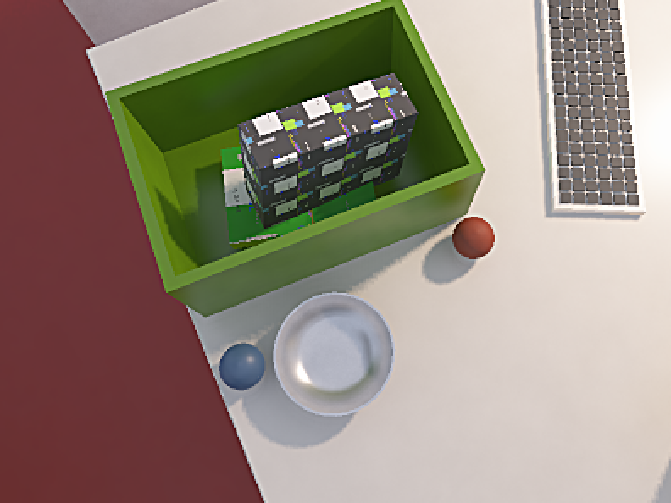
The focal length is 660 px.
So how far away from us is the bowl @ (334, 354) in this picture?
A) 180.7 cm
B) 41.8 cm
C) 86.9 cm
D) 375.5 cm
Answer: C
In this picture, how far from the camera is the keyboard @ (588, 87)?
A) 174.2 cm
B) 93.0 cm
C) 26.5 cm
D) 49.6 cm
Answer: B
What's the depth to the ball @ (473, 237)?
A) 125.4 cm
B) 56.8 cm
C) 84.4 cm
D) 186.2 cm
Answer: C
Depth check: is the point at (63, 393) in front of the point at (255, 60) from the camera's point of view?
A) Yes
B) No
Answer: B
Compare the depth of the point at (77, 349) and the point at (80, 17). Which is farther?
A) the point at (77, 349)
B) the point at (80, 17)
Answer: A
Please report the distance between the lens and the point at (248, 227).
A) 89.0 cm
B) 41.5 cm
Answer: A
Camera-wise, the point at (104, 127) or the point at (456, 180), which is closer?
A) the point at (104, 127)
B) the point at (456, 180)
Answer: B
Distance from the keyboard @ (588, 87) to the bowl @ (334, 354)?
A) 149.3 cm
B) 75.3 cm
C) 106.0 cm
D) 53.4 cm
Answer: D
